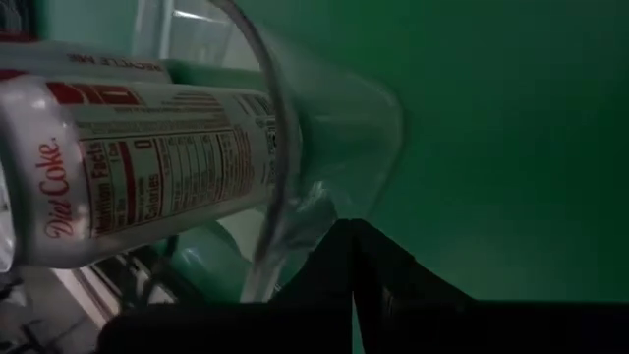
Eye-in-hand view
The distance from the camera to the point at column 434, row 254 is 16.2 centimetres.
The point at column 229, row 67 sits 21.3 centimetres from the camera.
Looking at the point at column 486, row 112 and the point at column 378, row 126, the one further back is the point at column 378, row 126.
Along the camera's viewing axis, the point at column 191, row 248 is 26.6 centimetres out.
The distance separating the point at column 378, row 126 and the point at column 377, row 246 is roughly 9.7 centimetres.
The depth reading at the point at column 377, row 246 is 8.2 centimetres.
